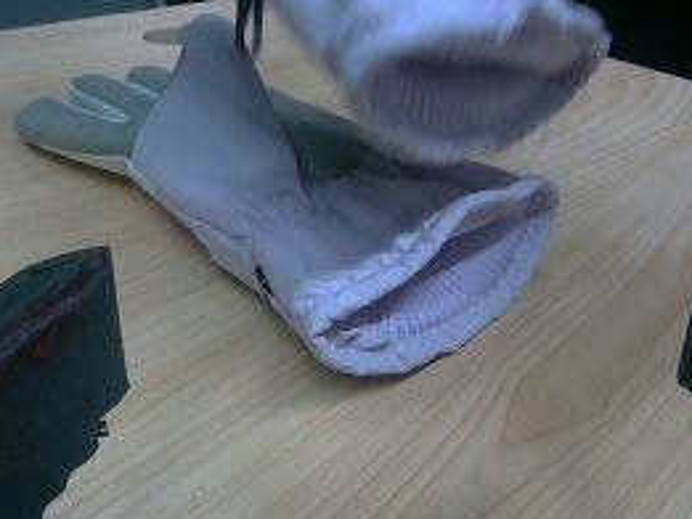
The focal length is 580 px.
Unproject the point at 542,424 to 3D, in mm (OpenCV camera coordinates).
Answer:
(55, 47, 162)

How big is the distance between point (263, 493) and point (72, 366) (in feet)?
0.271

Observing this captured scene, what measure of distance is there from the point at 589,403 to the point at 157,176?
0.568 feet

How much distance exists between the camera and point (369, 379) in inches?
6.79

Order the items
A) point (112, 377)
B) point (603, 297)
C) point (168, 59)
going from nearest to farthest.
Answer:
point (112, 377), point (603, 297), point (168, 59)

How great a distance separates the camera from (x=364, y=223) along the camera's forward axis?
20.2 cm

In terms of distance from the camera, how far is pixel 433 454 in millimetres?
153

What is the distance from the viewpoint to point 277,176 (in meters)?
0.212

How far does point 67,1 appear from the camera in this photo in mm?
996

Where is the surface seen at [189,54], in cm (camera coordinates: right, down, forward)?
(-6.8, -8.9, 24.7)

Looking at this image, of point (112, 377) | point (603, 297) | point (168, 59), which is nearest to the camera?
point (112, 377)

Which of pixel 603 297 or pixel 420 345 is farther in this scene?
pixel 603 297

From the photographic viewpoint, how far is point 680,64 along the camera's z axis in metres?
0.491

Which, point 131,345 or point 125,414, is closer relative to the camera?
point 125,414

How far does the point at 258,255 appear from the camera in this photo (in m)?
0.183

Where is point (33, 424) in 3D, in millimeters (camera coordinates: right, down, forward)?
(-36, 19, 65)

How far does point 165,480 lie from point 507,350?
10.9 centimetres

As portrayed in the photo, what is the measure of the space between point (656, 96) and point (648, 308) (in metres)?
0.245

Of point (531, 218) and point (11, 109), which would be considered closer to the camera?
point (531, 218)

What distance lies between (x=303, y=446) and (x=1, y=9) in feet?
3.566

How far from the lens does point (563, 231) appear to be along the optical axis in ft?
0.807

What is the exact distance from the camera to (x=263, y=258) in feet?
0.591

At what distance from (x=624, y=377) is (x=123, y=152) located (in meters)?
0.209
